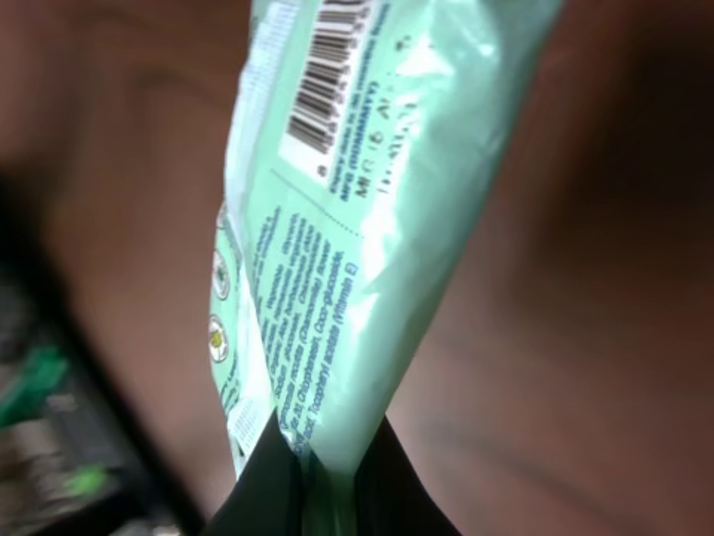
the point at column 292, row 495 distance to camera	0.07 m.
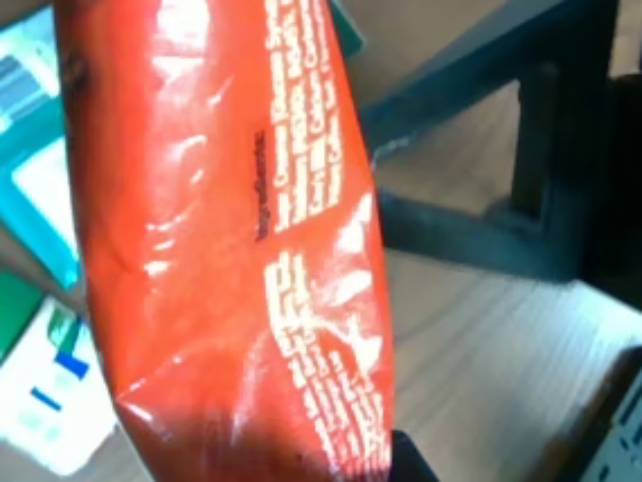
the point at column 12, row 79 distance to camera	0.39 m.
